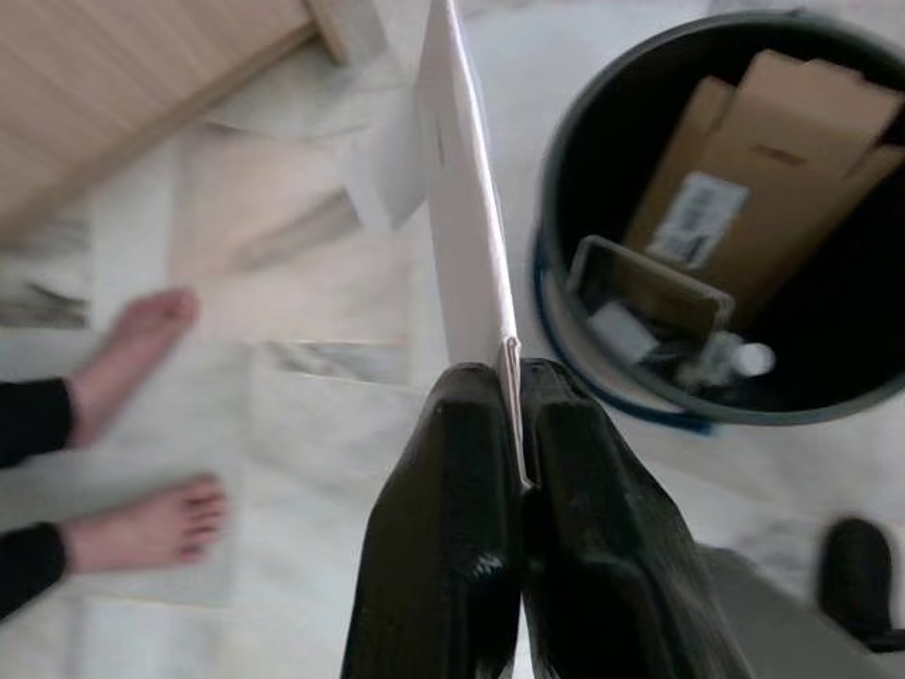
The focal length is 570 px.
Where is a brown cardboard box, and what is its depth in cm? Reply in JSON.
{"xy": [768, 161], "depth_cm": 46.2}
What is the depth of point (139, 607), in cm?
71.8
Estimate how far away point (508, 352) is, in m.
0.088
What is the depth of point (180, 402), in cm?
75.2
